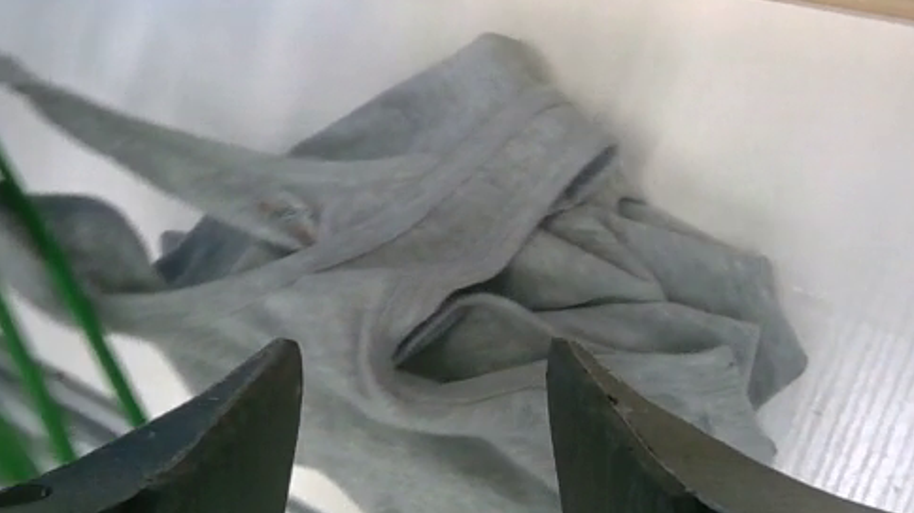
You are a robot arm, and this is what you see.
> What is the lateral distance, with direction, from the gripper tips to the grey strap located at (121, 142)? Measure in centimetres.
It comes to 12.6 cm left.
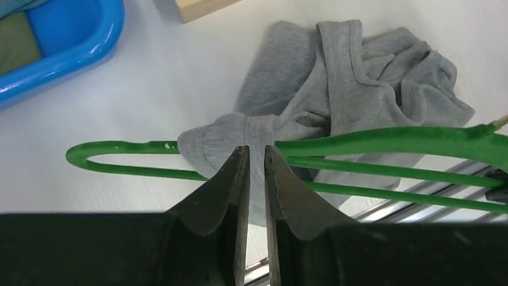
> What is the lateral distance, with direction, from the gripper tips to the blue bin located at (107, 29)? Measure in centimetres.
It comes to 11.6 cm left.
